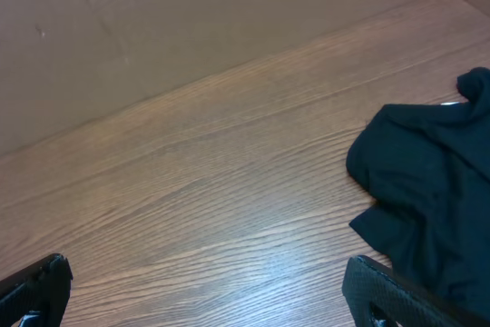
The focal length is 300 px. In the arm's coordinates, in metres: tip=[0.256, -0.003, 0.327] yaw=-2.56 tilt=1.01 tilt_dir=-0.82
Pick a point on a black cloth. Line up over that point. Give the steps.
Black cloth: pixel (427, 200)
Where the gripper would land: below the image
Gap right in the image ≈ 0.213 m
Gap up in the image ≈ 0.144 m
Image right, in the arm's axes = (cos(yaw), sin(yaw)) = (cos(-2.56), sin(-2.56)) = (-0.836, -0.549)
Image up, in the arm's axes = (-sin(yaw), cos(yaw)) = (0.549, -0.836)
Move = gap right × image right + gap up × image up = 0.213 × (-0.836, -0.549) + 0.144 × (0.549, -0.836) = (-0.099, -0.237) m
New position = tip + move = (0.256, -0.003) + (-0.099, -0.237) = (0.157, -0.240) m
Length of the move = √((-0.099)² + (-0.237)²) = 0.257 m
Lined up to begin with (within 0.02 m)? 0.257 ≥ 0.02, so no
